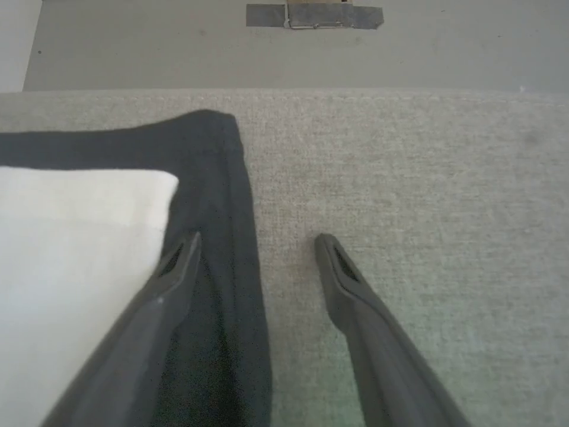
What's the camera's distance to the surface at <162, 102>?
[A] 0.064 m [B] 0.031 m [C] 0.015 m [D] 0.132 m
D
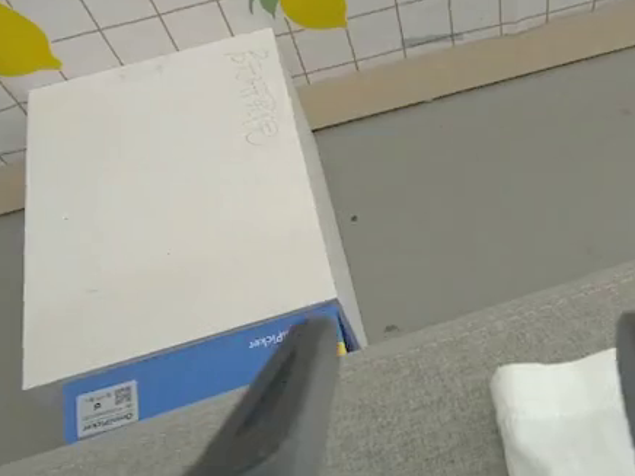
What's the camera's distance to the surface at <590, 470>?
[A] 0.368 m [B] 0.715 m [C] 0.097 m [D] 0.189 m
D
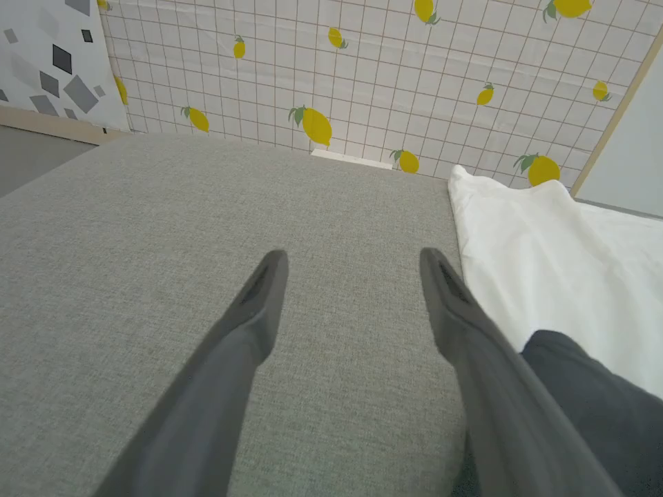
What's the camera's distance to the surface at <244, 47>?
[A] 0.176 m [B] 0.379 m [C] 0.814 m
C
